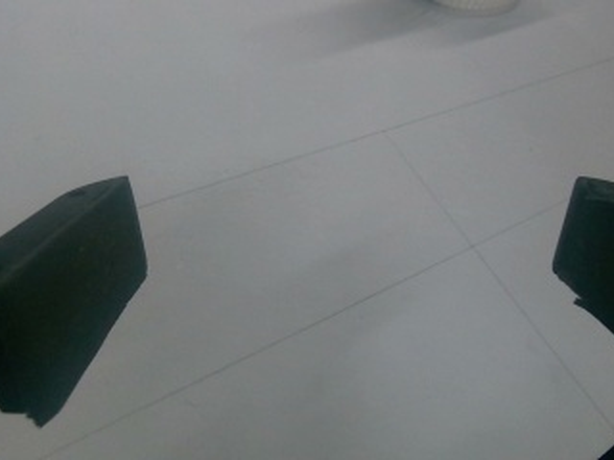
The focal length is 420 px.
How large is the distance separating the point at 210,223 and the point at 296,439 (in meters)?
0.11

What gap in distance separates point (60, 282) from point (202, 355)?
0.12 metres

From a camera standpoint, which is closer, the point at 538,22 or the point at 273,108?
the point at 273,108

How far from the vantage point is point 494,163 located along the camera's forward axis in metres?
0.26

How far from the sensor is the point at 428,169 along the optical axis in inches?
9.86

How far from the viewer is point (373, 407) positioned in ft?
0.57

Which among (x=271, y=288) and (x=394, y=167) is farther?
(x=394, y=167)

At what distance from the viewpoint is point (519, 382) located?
18.8 centimetres

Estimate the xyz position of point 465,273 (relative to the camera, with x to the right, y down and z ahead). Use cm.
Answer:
(8.3, 2.3, 21.5)

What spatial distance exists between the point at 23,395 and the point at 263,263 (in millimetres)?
147

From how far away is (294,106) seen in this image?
26.5cm

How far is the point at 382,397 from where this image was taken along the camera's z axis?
177 millimetres

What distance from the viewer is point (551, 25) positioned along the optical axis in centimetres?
35.7

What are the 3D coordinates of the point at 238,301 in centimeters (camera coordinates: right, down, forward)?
(-3.1, 3.3, 19.2)

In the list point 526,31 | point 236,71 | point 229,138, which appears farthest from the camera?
point 526,31

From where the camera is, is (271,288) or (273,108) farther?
(273,108)

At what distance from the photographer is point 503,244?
228 millimetres

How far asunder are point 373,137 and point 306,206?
71 millimetres

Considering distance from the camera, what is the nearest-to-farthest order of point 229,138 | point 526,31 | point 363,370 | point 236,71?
1. point 363,370
2. point 229,138
3. point 236,71
4. point 526,31

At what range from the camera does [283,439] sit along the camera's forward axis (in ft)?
0.54

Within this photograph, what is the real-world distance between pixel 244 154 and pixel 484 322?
15.7 cm

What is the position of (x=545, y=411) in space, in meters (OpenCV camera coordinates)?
(0.108, 0.082, 0.183)
